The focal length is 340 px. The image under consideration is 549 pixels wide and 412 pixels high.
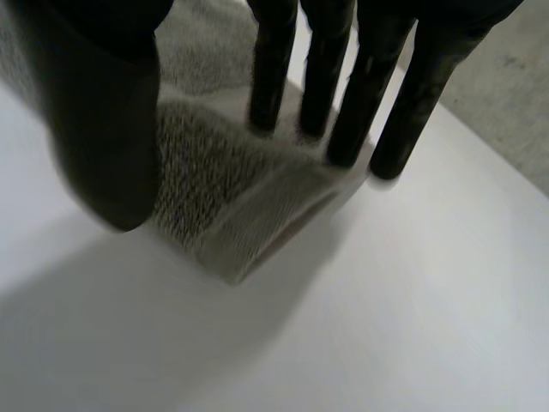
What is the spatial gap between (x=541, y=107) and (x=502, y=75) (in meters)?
0.076

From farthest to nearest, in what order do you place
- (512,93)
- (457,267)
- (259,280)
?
(512,93)
(457,267)
(259,280)

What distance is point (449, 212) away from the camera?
411mm

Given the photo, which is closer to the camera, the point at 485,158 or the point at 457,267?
the point at 457,267

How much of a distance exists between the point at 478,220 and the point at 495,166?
0.158 metres

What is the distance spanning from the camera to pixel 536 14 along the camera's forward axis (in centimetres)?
47.6

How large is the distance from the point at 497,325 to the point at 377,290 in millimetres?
150

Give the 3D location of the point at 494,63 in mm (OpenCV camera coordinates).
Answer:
(348, -217, 522)

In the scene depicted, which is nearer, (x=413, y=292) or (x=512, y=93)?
(x=413, y=292)

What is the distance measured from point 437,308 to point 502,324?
8.8cm

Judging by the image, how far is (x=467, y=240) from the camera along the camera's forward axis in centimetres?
39.9

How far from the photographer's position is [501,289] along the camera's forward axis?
14.90 inches

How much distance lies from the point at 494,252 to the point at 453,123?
23.7 cm

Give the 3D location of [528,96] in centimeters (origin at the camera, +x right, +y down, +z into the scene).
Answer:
(39.7, -16.4, 51.6)

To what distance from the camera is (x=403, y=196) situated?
1.292 ft

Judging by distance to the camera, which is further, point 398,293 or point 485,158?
point 485,158

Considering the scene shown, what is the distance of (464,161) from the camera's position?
0.490 m

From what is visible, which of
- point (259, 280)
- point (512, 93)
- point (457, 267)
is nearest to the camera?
point (259, 280)

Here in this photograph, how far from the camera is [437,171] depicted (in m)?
0.449

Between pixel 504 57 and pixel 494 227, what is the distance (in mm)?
274

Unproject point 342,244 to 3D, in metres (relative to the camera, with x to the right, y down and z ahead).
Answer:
(0.067, 0.039, 0.320)

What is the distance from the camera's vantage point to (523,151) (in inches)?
21.54

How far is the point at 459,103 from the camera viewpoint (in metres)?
0.568
